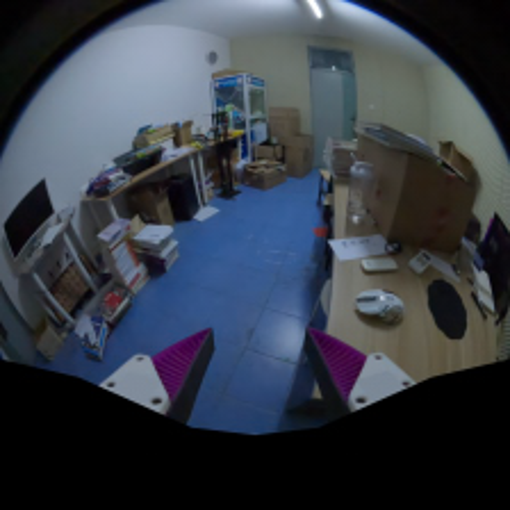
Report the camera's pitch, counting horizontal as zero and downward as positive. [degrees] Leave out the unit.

42

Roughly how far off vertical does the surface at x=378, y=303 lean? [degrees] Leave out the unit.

71

